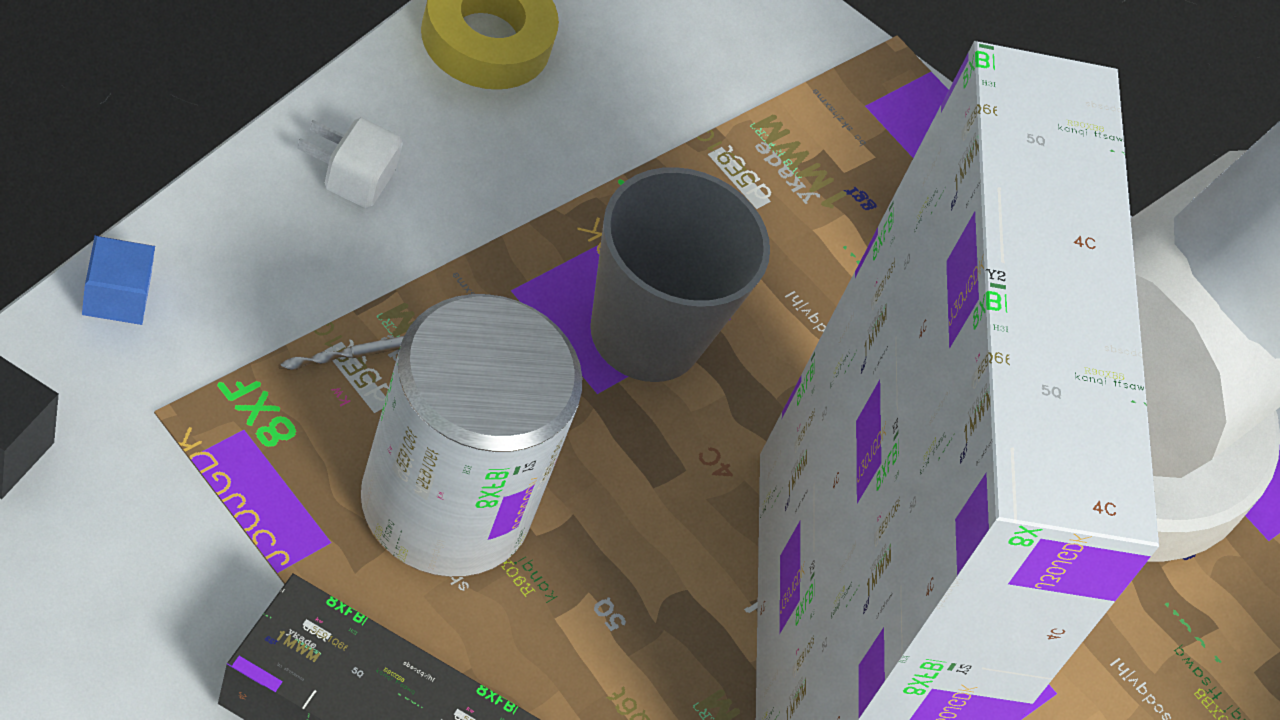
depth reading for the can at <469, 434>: 39.0 in.
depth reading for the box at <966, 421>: 33.6 in.
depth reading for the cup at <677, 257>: 46.0 in.
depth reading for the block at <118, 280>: 43.1 in.
